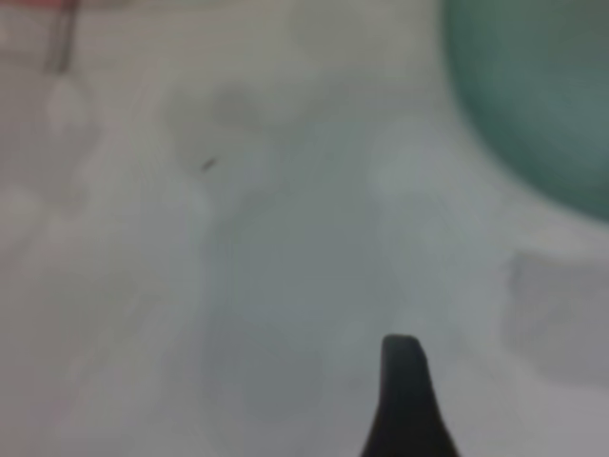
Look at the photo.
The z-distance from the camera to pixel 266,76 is 33.2 centimeters.
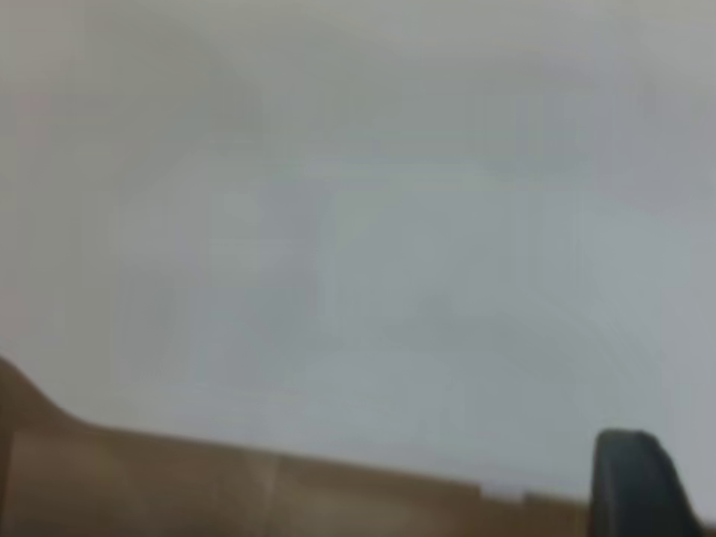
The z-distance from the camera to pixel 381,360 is 40.4 centimeters.
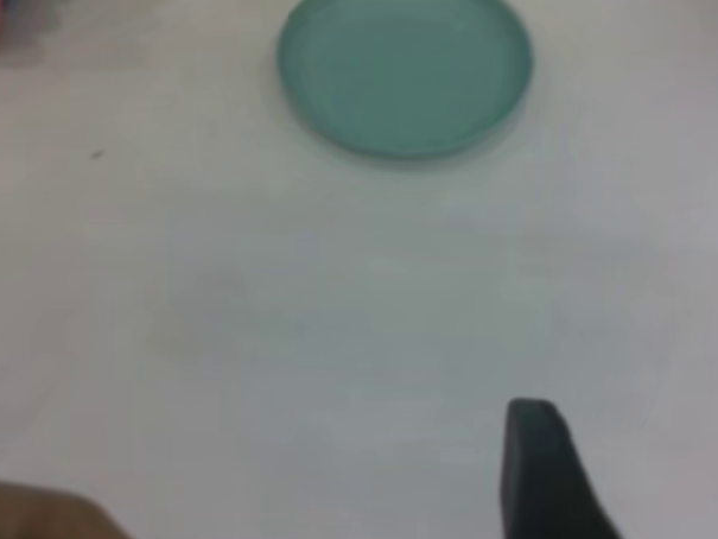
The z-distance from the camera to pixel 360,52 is 60.1 centimeters.
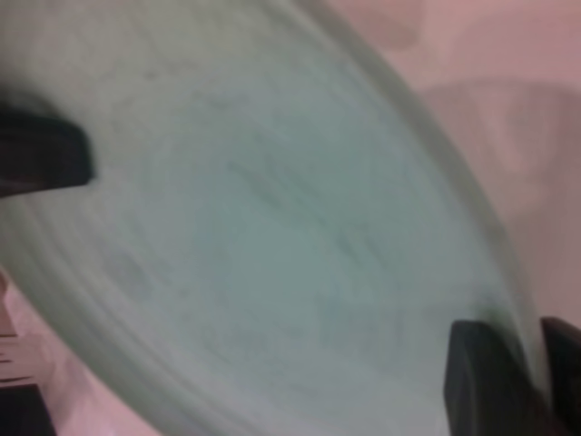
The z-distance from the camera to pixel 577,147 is 20.9 centimeters.
